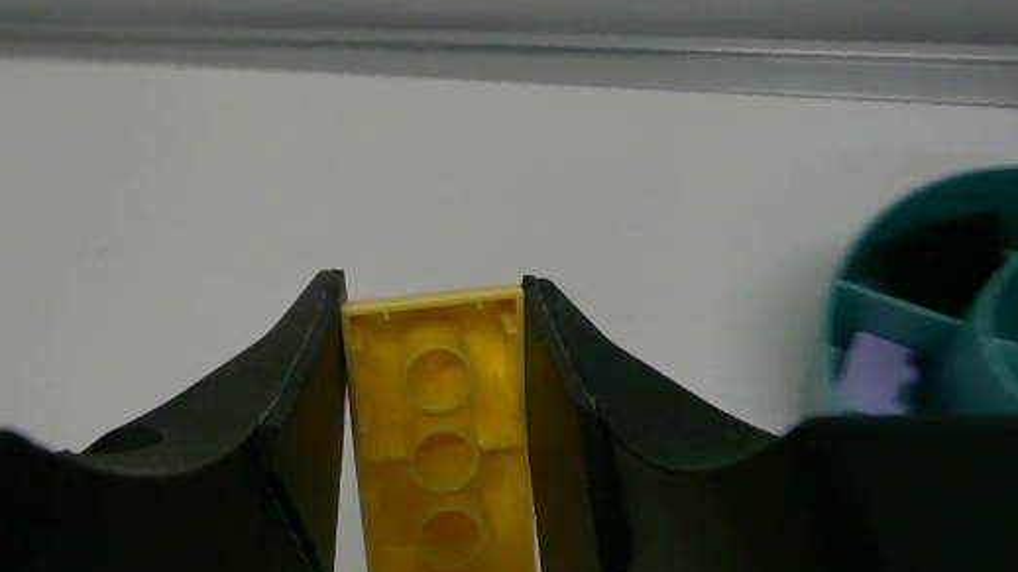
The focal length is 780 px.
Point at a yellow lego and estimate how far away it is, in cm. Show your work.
Pixel: (431, 358)
Edge pixels: (357, 462), (523, 446)
Size in the image = sqrt((523 - 357)^2 + (462 - 446)^2) = 167 px
True size: about 2.8 cm
Depth = focal length * true size / size in the image = 780 * 2.8 / 167 = 13.1 cm
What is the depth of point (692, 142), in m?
0.431
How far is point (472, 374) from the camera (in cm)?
12.9
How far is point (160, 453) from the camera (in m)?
0.068
